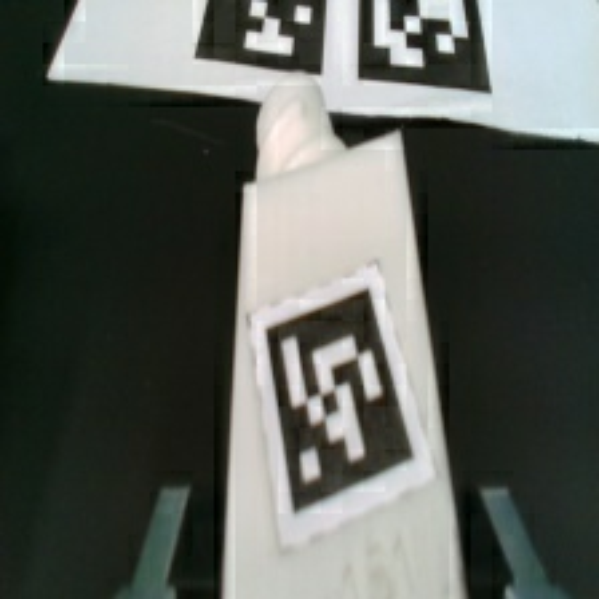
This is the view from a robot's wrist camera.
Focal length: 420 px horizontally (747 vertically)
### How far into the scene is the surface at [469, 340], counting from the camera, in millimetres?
115 mm

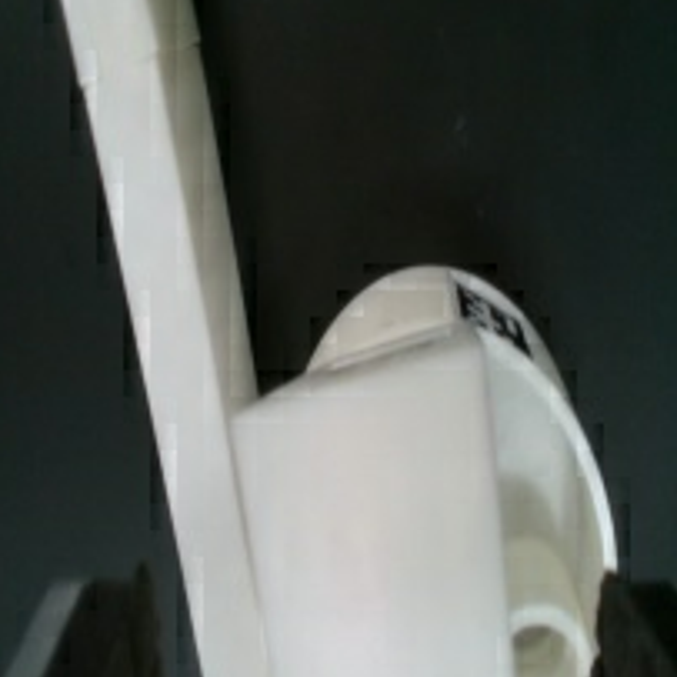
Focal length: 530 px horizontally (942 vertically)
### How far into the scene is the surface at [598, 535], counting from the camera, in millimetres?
145 mm

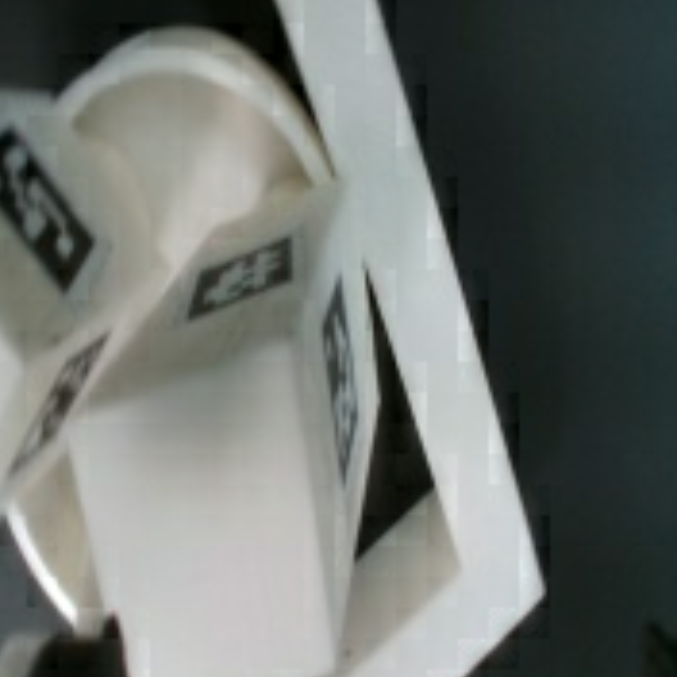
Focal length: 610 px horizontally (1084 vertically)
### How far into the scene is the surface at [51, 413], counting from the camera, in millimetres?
124 mm

